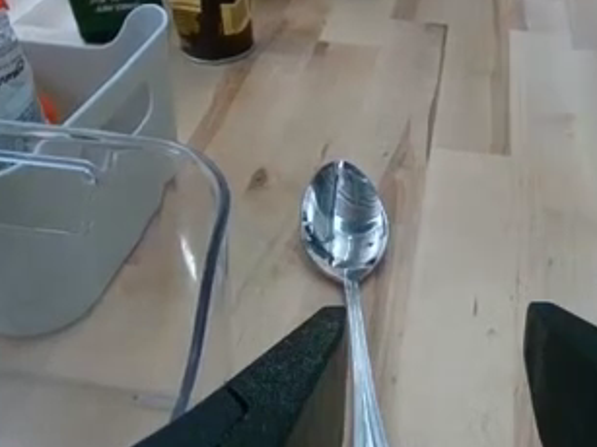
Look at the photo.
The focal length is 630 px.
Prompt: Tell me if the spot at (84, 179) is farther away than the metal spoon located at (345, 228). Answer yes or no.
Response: No

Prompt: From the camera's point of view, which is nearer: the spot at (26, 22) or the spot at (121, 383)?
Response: The spot at (121, 383)

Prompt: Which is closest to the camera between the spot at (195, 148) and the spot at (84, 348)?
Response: The spot at (84, 348)

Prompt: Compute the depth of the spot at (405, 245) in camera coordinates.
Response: 28 cm

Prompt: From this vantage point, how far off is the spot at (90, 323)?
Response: 26 cm

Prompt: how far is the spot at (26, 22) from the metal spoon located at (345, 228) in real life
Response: 33 cm

